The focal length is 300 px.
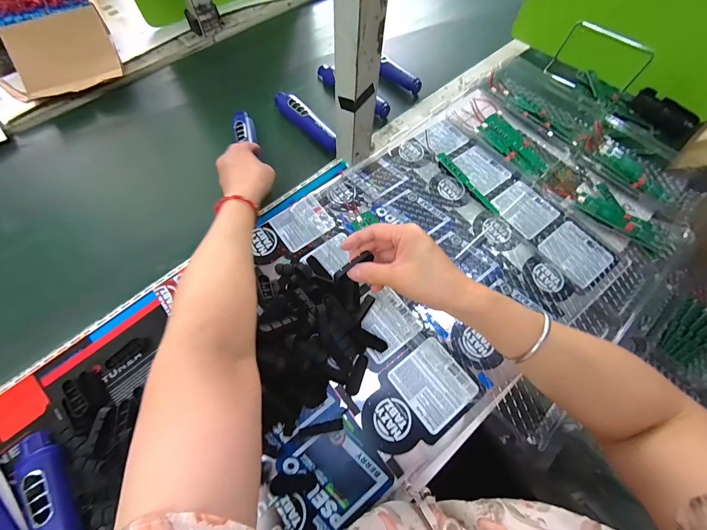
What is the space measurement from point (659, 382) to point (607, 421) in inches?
2.14

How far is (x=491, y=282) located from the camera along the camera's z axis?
0.424 meters

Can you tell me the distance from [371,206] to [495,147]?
0.827ft

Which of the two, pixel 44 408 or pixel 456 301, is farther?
pixel 44 408

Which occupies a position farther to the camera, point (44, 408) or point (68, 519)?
point (44, 408)

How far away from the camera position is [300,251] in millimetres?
437

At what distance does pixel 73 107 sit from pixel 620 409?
907 mm

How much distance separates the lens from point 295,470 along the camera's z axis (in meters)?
0.332

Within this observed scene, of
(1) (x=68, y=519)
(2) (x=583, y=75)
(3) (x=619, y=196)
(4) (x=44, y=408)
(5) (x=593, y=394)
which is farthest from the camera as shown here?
(2) (x=583, y=75)

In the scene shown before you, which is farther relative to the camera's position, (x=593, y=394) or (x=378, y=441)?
(x=378, y=441)

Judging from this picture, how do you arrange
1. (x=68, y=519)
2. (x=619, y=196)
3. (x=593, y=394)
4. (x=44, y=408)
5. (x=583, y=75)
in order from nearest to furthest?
(x=593, y=394) < (x=68, y=519) < (x=44, y=408) < (x=619, y=196) < (x=583, y=75)

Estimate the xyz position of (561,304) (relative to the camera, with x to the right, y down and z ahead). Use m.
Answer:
(0.282, 0.054, 0.413)

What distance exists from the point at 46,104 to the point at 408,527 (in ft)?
2.719

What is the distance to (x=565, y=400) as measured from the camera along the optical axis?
11.55 inches

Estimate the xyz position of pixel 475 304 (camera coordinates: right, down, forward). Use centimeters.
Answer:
(11.2, 3.6, 27.8)

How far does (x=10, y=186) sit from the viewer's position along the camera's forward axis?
0.487m

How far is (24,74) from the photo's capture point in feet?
1.777

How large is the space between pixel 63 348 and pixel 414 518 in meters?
0.437

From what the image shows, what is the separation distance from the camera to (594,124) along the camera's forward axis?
0.540 meters

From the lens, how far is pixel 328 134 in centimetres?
51.7

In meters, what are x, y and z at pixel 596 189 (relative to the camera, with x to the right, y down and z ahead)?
(0.395, -0.122, 0.494)

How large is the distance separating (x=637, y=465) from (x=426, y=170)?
1.395ft

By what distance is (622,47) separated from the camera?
1.899 feet
